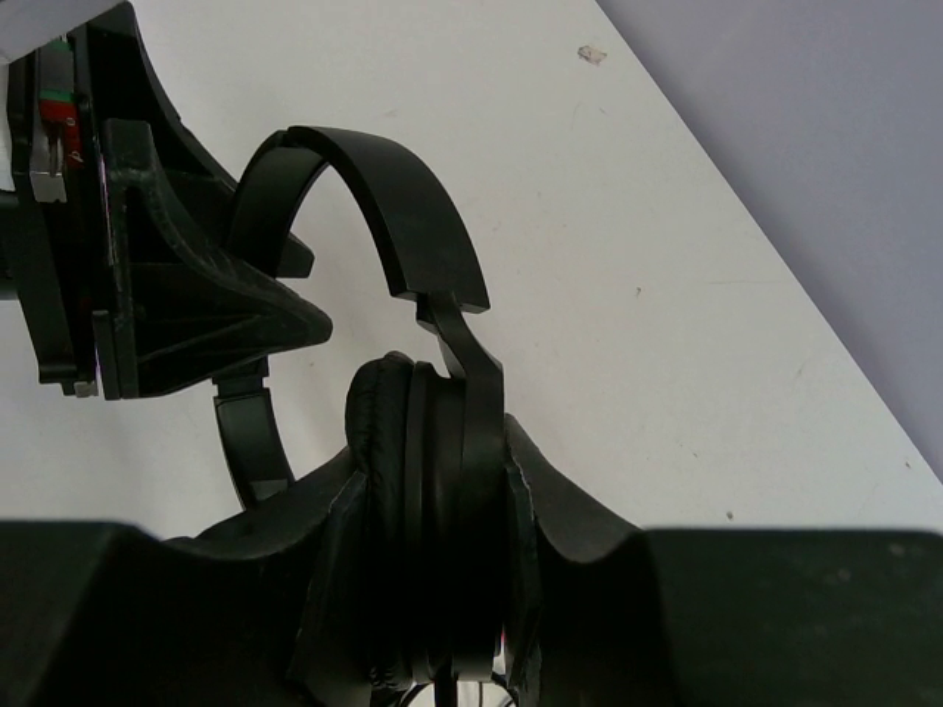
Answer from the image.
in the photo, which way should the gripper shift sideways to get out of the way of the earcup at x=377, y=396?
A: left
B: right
B: right
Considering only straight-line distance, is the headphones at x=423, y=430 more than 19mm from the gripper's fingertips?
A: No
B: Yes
B: Yes
